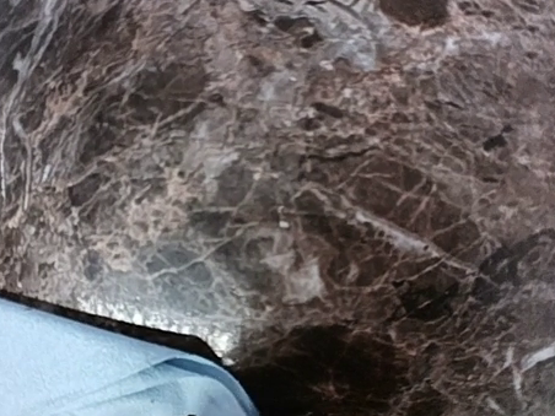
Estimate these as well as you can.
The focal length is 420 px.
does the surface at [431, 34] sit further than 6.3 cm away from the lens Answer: yes
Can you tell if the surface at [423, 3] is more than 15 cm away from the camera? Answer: no
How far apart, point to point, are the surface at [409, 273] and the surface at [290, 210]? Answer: 2.9 cm
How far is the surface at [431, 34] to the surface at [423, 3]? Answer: 0.8 cm
